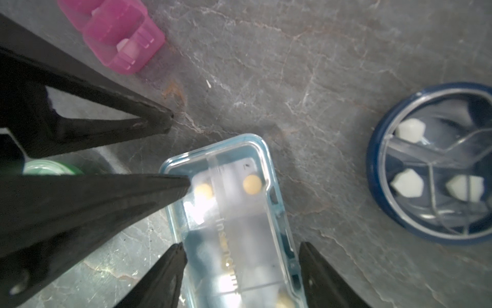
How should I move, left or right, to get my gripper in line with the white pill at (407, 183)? It's right for the white pill at (407, 183).
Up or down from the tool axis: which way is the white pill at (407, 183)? The gripper should go up.
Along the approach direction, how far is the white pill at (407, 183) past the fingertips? 0.6 in from the fingertips.
